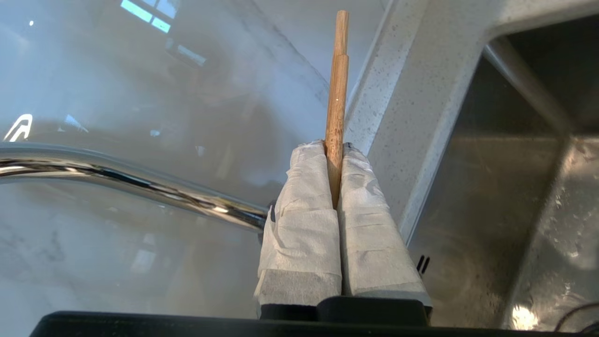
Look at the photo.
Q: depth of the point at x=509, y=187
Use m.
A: about 0.362 m
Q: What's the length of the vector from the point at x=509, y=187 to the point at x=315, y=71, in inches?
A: about 10.7 in
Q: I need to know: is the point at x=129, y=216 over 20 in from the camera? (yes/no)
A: no
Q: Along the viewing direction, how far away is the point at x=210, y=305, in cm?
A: about 31.7 cm
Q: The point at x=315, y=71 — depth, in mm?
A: about 341 mm
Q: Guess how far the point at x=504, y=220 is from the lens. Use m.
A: about 0.365 m
